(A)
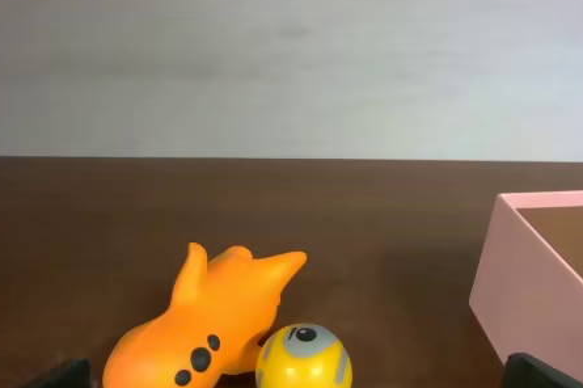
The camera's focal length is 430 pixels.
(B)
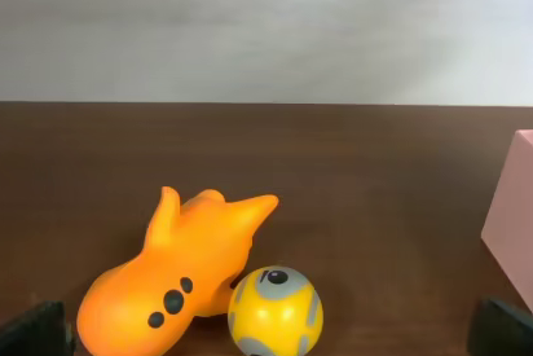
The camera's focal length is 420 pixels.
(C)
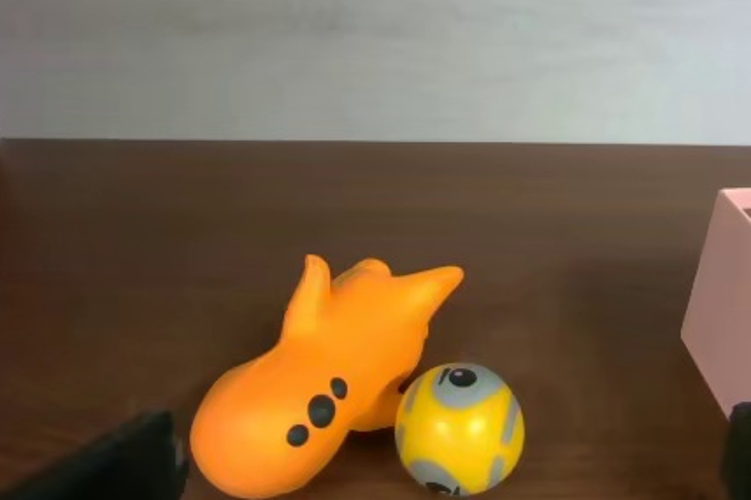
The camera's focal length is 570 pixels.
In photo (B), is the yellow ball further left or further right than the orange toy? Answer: right
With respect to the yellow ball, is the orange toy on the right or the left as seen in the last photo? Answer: left
